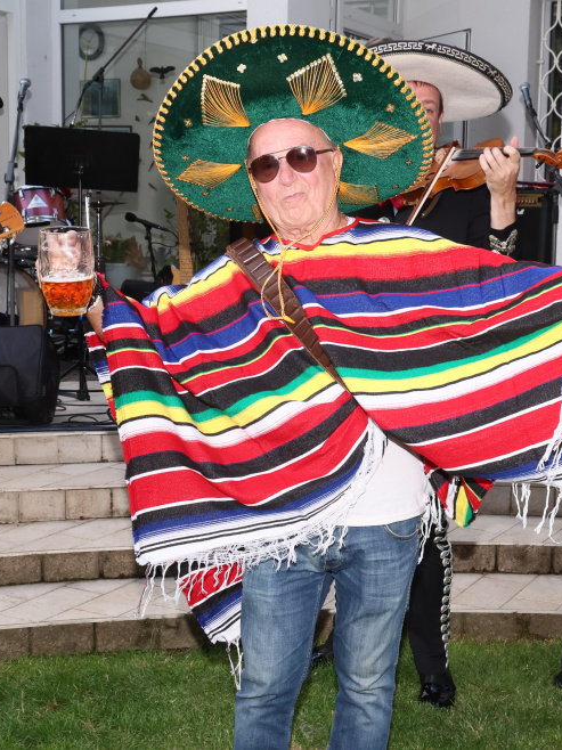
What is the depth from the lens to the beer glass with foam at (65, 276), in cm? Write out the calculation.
Edges: (63, 226), (67, 316)
Real size across the line of sight ≈ 19.8 cm
Apparent size = sqrt((67 - 63)^2 + (316 - 226)^2) = 90 px
Focal length ≈ 1040 px
Depth = focal length * real size / apparent size = 1040 * 19.8 / 90 = 228.8 cm
